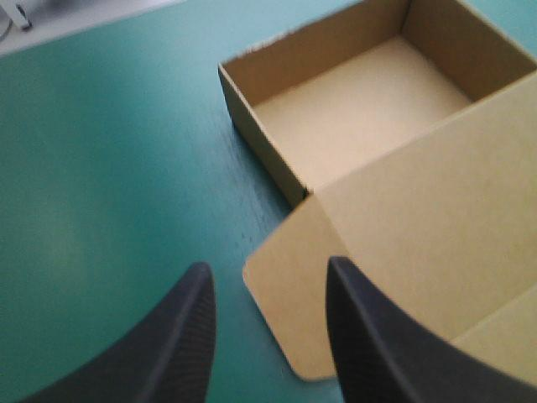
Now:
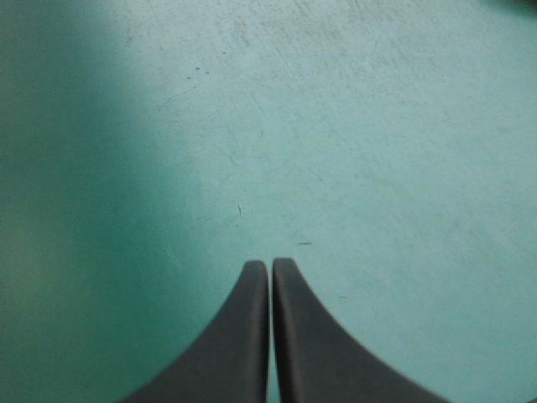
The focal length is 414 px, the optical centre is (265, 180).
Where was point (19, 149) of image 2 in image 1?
[118, 319]
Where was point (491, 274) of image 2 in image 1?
out of view
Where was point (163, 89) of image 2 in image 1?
[219, 258]
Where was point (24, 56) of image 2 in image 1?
[109, 225]
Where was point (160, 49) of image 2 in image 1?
[213, 216]
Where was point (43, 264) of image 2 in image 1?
out of view
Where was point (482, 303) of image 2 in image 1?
out of view
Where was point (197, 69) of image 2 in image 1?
[244, 237]
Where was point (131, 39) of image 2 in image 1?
[189, 206]
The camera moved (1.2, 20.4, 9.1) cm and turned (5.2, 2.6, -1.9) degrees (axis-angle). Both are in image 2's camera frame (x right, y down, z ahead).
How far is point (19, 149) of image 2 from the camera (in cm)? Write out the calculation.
Same point in image 1: (118, 319)
Lens distortion: small
Without the rotation = (118, 319) rotated by (-5.2, -2.6, 1.9) degrees = (85, 360)
Disparity in y = 360 − 149 = 211 px
Pixels from centre = 360 − 180 = 180 px
Depth = (focal length × move down − pixels from centre × move ahead) / disparity = (414 × 20.4 − 180 × 9.1) / 211 = (8445.6 − 1638) / 211 = 6807.6 / 211 = 32.3 cm
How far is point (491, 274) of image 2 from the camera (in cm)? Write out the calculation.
Same point in image 1: out of view, so can't triangulate
Depth by eye ≈ 26.1 cm
